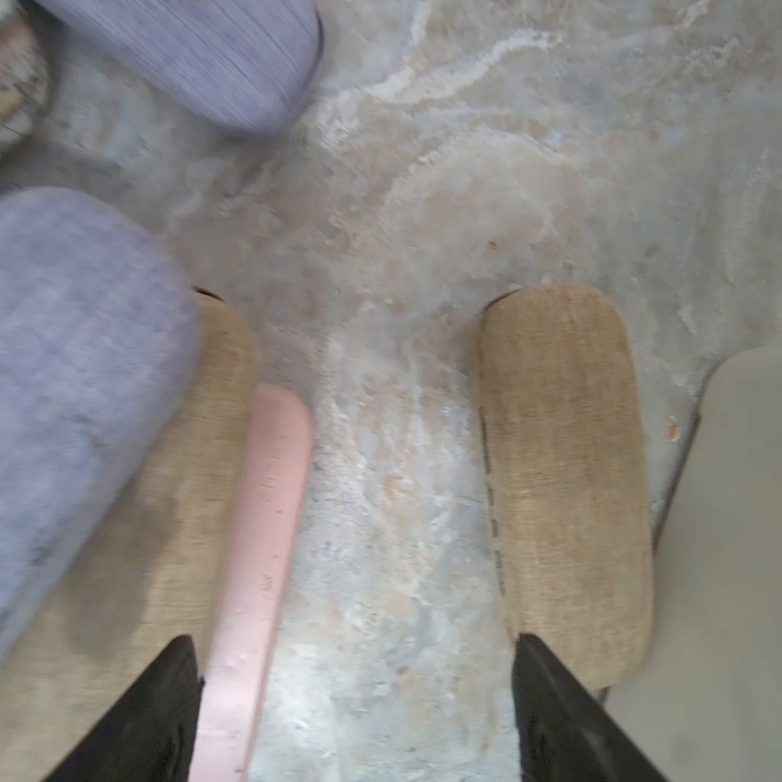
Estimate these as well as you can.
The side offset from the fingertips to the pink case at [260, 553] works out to 35 millimetres left.
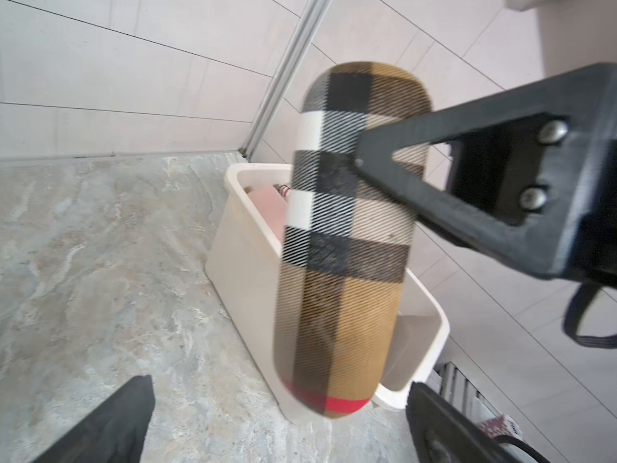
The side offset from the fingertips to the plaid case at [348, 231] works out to 27 millimetres right.
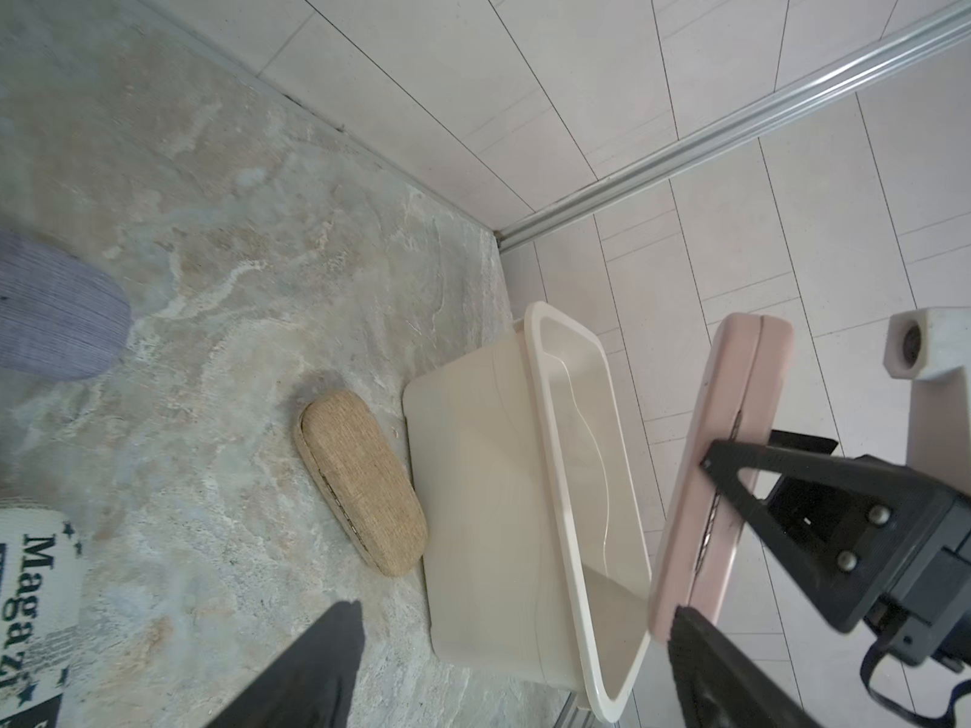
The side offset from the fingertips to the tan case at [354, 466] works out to 133 millimetres left.
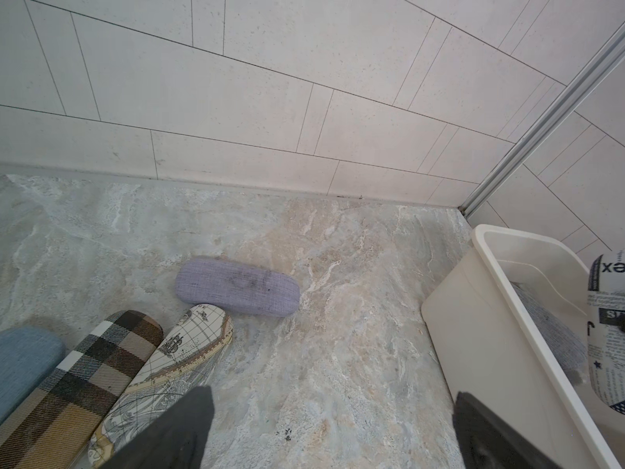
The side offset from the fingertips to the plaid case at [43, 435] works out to 231 millimetres left.
